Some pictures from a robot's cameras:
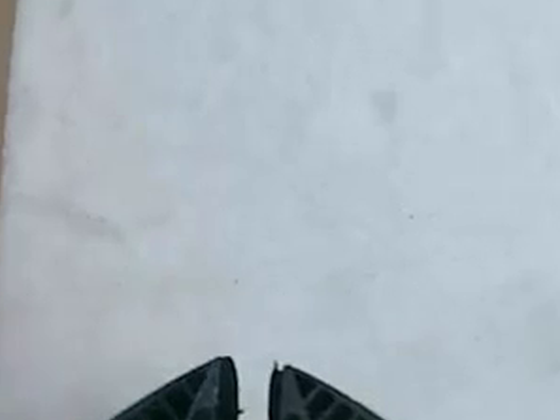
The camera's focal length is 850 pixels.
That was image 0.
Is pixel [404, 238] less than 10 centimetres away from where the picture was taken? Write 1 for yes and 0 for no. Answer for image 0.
0

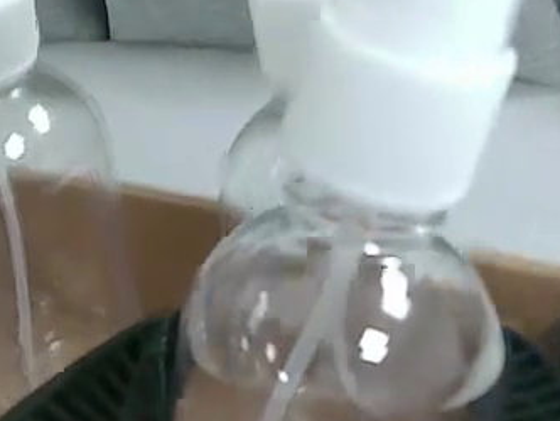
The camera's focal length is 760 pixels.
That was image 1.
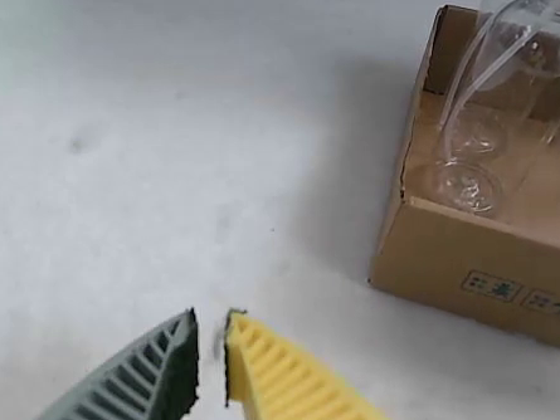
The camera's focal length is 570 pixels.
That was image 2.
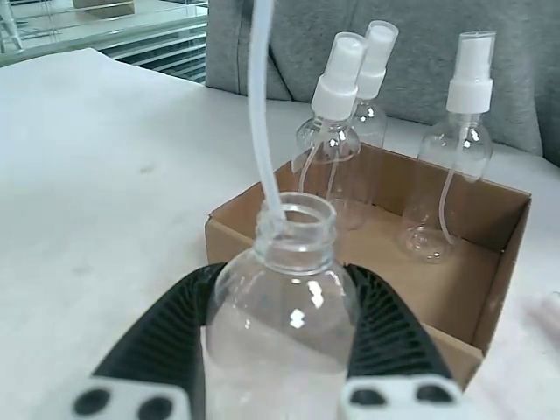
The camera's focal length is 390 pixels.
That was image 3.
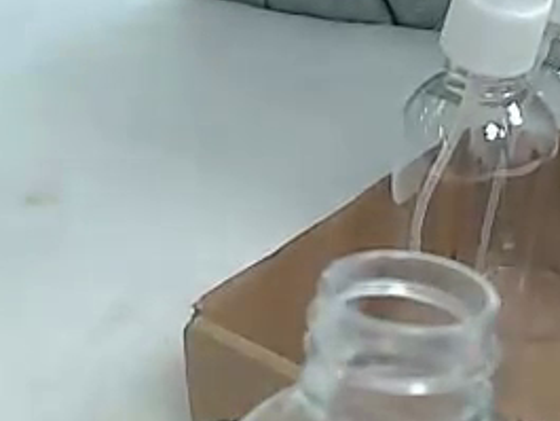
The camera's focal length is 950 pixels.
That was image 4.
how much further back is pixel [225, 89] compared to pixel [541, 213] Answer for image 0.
3.1 centimetres

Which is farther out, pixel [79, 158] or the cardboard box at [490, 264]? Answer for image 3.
Pixel [79, 158]

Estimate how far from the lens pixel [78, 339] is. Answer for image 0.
19.6 centimetres

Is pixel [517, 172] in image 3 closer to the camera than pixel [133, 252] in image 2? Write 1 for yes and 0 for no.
0

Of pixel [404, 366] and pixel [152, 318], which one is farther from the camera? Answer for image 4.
Pixel [152, 318]

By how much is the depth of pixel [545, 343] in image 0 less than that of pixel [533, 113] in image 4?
9.6 centimetres

